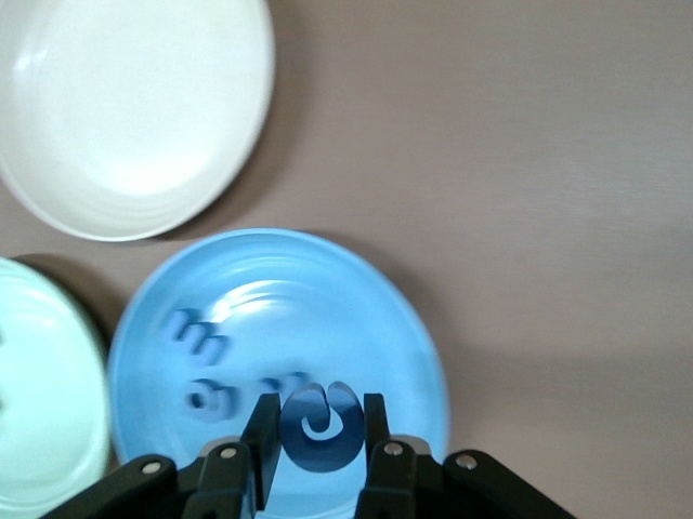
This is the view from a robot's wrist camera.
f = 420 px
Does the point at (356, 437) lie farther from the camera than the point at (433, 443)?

No

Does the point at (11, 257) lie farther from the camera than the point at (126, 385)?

Yes

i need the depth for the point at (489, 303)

Approx. 9.2 in

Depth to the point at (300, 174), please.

Approx. 10.0 in

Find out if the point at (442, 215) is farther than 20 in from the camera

No

